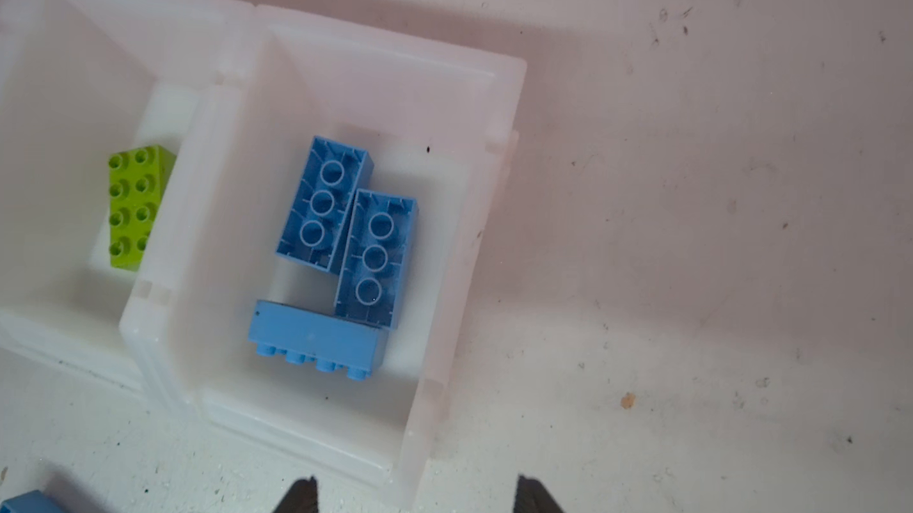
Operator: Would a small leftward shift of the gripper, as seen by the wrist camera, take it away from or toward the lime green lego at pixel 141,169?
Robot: toward
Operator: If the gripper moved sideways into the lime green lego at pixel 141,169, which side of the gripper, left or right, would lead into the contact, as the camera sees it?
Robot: left
